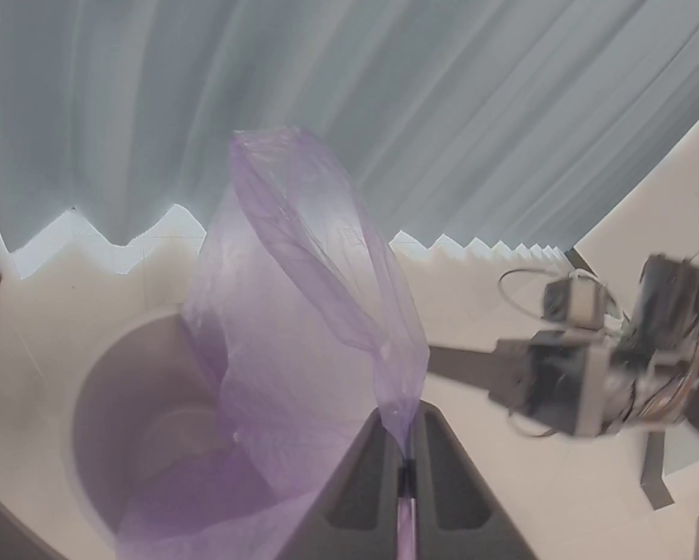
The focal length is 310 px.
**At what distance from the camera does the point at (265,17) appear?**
327 mm

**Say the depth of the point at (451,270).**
967 mm

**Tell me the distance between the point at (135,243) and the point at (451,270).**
852 mm

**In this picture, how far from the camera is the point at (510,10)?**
369 mm

